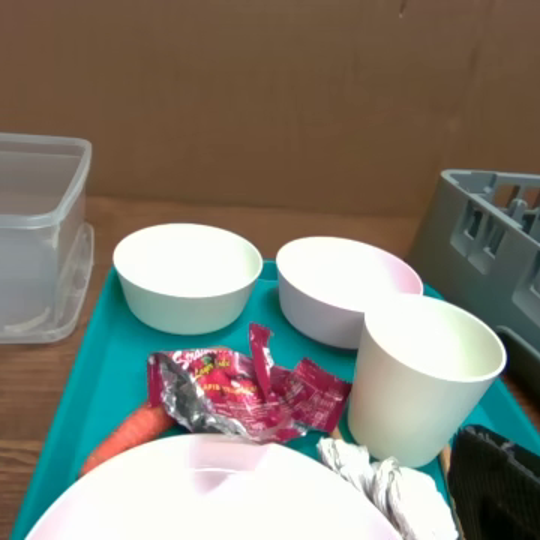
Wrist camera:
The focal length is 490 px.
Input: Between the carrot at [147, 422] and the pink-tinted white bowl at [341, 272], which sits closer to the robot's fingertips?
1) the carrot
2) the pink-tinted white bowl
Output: 1) the carrot
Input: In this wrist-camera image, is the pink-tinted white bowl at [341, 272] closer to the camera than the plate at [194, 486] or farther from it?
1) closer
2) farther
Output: 2) farther
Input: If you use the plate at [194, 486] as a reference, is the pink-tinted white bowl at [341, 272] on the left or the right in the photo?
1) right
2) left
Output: 1) right
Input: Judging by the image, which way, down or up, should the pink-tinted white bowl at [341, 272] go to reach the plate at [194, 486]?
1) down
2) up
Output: 1) down
